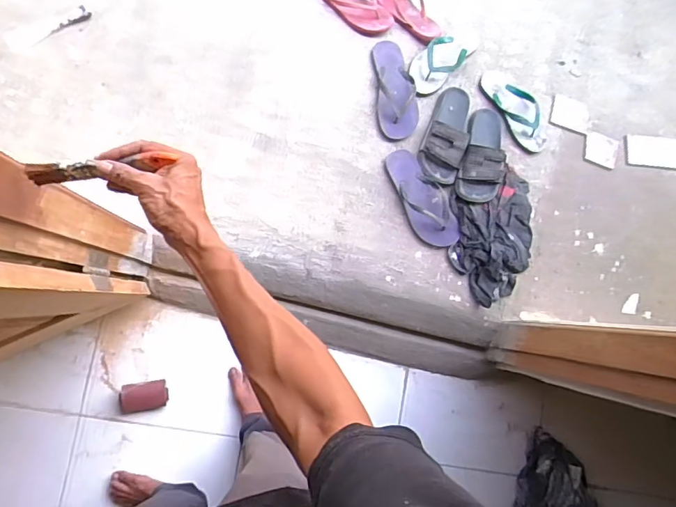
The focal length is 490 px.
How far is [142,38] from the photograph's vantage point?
1195 mm

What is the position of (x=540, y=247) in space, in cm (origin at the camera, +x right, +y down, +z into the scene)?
(50.4, -1.5, 123.3)

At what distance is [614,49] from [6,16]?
150.2cm

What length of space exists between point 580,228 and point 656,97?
17.59 inches

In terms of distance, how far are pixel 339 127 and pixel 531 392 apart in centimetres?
83.0

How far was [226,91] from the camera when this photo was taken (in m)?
1.212

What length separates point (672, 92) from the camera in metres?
1.329

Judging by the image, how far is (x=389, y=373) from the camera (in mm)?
1319

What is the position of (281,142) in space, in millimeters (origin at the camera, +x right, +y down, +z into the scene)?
(-138, -271, 1206)

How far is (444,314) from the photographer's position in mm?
1197

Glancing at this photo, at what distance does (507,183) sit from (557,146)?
0.184 meters

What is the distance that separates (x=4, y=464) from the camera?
1167mm

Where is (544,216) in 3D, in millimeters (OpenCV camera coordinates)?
(520, -92, 1245)

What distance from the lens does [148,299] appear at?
4.041 ft

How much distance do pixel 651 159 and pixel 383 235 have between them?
735 mm

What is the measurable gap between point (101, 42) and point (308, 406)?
112.8 centimetres

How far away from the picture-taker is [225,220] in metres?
1.175

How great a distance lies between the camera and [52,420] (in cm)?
118.4
